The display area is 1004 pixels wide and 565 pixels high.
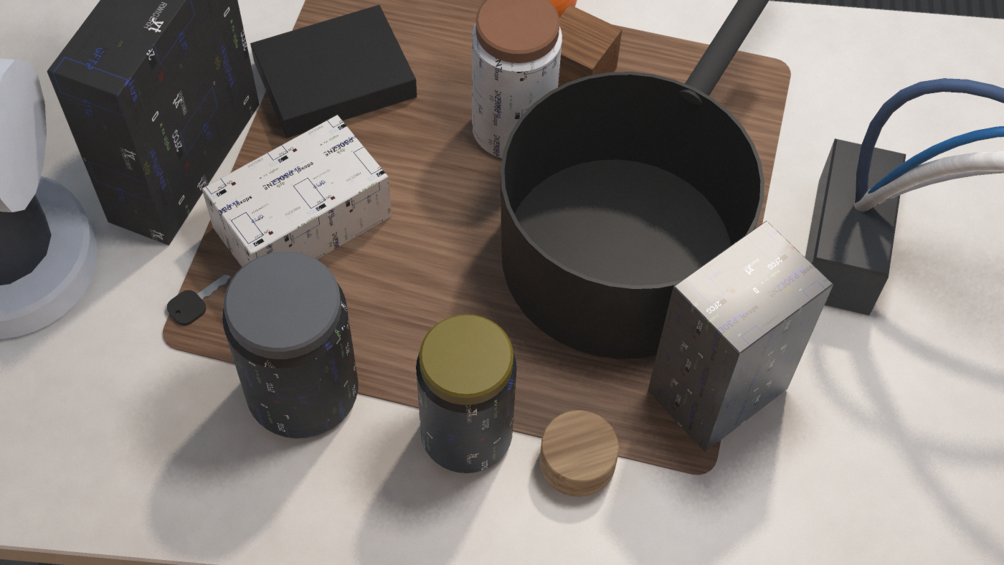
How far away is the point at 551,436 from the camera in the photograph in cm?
104.6

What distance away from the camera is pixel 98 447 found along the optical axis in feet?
3.51

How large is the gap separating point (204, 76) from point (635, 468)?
1.497 feet

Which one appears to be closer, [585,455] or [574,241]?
[585,455]

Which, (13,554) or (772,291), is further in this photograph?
(13,554)

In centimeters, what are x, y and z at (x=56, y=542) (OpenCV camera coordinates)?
(-32.6, 19.0, 103.0)

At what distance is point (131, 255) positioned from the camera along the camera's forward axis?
1.16 metres

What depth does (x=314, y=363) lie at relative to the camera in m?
0.97

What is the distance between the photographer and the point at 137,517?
3.415ft

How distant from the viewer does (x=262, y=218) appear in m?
1.10

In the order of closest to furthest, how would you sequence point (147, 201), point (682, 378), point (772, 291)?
1. point (772, 291)
2. point (682, 378)
3. point (147, 201)

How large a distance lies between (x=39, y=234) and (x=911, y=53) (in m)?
0.78

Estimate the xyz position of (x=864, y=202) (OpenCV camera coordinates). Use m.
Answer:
(0.284, -0.063, 1.101)

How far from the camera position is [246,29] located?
50.44 inches

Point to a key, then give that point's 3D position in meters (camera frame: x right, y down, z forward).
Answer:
[193,302], at (-0.248, 0.016, 1.128)

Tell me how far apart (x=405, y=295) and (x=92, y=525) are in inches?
11.78

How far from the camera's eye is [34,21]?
1.28 meters

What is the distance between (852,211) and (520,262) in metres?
0.27

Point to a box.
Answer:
(155, 104)
